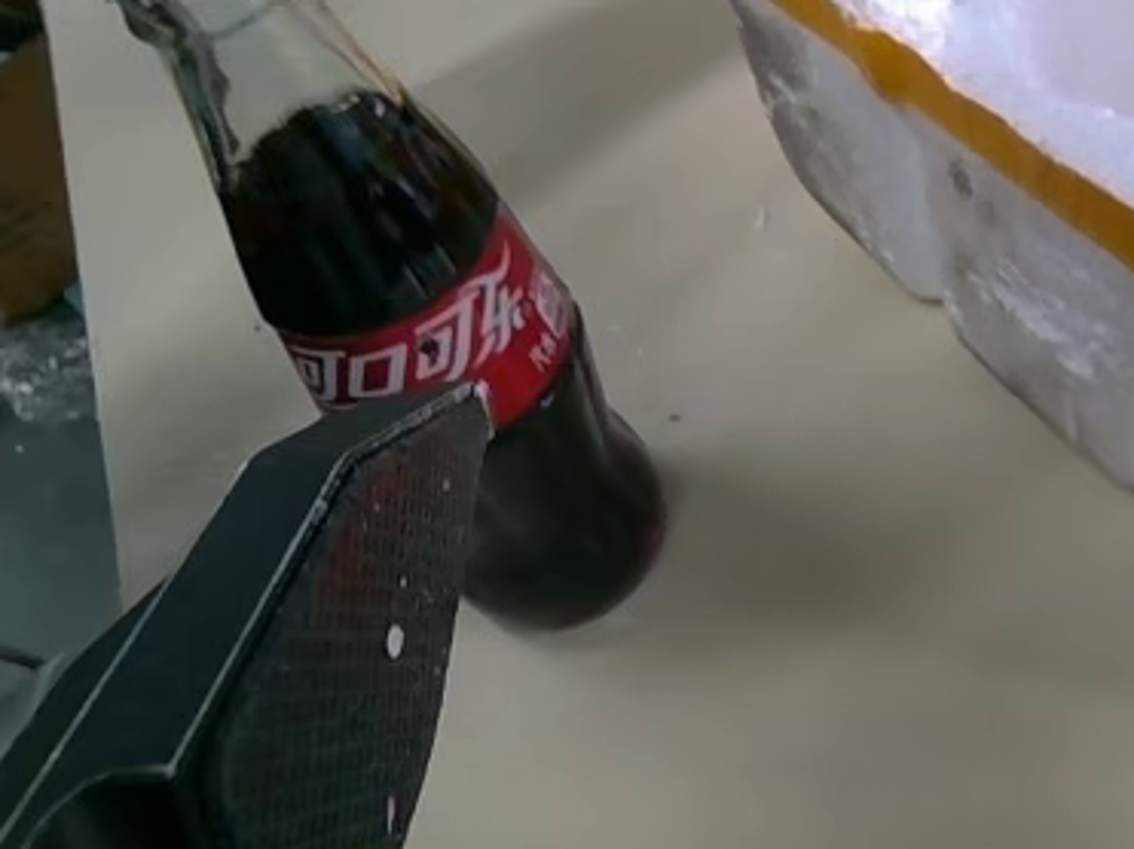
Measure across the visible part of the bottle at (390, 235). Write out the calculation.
Physical size ≈ 4.5 cm
Endpoints: (270, 320), (482, 171)
Apparent size = √((482 − 270)² + (320 − 171)²) = 259 px
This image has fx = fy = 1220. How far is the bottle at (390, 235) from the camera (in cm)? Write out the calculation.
Depth = focal length × physical size ÷ apparent size = 1220 × 4.5 ÷ 259 = 21.2 cm
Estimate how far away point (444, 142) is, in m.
0.211
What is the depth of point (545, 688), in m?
0.269
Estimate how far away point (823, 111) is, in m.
0.288
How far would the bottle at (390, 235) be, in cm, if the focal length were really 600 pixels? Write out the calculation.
Depth = focal length × physical size ÷ apparent size = 600 × 4.5 ÷ 259 = 10.4 cm
